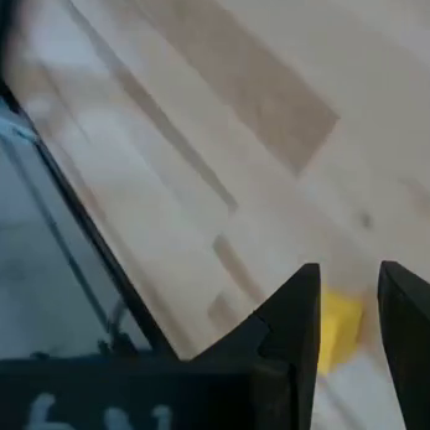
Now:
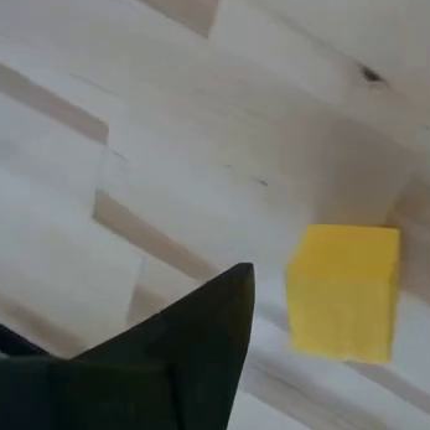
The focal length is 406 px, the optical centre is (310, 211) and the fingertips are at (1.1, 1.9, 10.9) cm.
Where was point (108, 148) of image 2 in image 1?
[234, 215]
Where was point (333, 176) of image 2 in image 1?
[337, 267]
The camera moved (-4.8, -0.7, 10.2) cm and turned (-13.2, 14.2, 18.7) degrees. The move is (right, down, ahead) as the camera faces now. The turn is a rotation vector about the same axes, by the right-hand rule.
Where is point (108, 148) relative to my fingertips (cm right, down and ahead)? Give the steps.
Match in image 1: (234, 215)
Lens distortion: small, but there's too little parallax to triangulate reliably
Depth by eye ≈ 14.5 cm
Right of the camera = (x − centre x) × depth / focal length = (108 − 310) × 14.5 / 406 = -7.2 cm
Down from the camera = (y − centre y) × depth / focal length = (148 − 211) × 14.5 / 406 = -2.2 cm
From the fingertips = (right, down, depth) − fingertips = (-7.2, -2.2, 14.5) − (1.1, 1.9, 10.9) = (-8.3, -4.1, 3.6) cm
Is that point where the fingertips would close? no
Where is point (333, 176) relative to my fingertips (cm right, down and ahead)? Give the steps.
Match in image 1: (337, 267)
Lens distortion: small
With the camera's turn undone = (337, 267) rotated by (13.2, -14.2, -18.7) degrees = (238, 179)
Parallax in x = 238 − 333 = -95 px
Pixels from centre = 238 − 310 = -72 px
Depth = (focal length × move right − pixels from centre × move ahead) / parallax = (406 × (-4.8) − (-72) × 10.2) / (-95) = (-1948.8 − (-734.4)) / (-95) = -1214.4 / (-95) = 12.8 cm
Right of the camera = (x − centre x) × depth / focal length = (333 − 310) × 12.8 / 406 = 0.7 cm
Down from the camera = (y − centre y) × depth / focal length = (176 − 211) × 12.8 / 406 = -1.1 cm
From the fingertips = (right, down, depth) − fingertips = (0.7, -1.1, 12.8) − (1.1, 1.9, 10.9) = (-0.4, -3.0, 1.9) cm
Is that point where the fingertips would close? no
